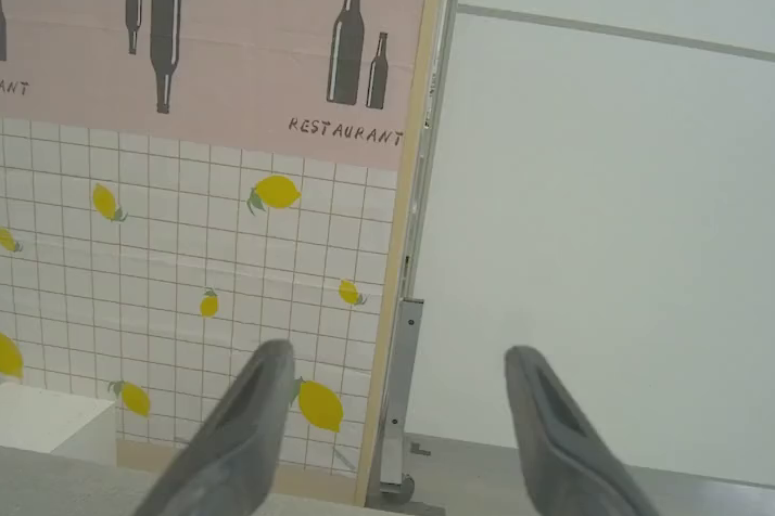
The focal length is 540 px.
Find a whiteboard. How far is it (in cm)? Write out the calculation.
Position in the image: (744, 228)
Edges: (705, 475), (767, 63)
Span in pixels = sqrt((767 - 705)^2 + (475 - 63)^2) = 417 px
True span: about 81.7 cm
Depth = focal length * true span / span in pixels = 540 * 81.7 / 417 = 105.8 cm
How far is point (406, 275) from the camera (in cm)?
103.7
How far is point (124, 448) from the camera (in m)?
1.018
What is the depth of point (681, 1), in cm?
93.1
